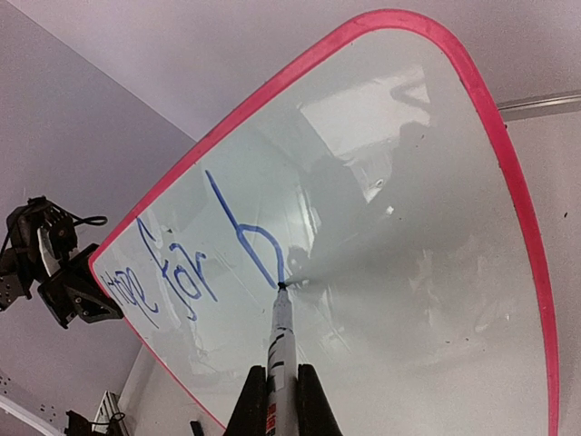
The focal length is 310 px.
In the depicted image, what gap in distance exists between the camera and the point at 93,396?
2.126 ft

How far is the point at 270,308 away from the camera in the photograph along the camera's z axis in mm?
164

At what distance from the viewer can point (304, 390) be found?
0.080 m

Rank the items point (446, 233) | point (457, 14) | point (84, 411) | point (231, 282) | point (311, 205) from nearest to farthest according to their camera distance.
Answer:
point (446, 233) < point (311, 205) < point (231, 282) < point (457, 14) < point (84, 411)

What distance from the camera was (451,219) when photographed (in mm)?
96

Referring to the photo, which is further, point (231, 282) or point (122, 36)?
point (122, 36)

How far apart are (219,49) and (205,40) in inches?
1.24

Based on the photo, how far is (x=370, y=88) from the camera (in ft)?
0.289

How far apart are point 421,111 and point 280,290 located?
103 millimetres

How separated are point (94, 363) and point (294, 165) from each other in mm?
846

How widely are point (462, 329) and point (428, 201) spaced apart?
0.204 ft

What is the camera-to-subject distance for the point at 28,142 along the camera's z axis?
1.912 feet

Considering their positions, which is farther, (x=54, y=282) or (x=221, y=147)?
(x=54, y=282)

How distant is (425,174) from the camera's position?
0.307ft

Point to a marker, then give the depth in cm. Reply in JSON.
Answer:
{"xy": [280, 331], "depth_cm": 11.6}

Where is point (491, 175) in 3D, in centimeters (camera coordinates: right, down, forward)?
(6.5, -1.3, 8.2)

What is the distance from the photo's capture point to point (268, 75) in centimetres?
52.8

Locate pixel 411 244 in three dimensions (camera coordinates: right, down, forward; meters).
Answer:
(0.047, 0.009, 0.108)
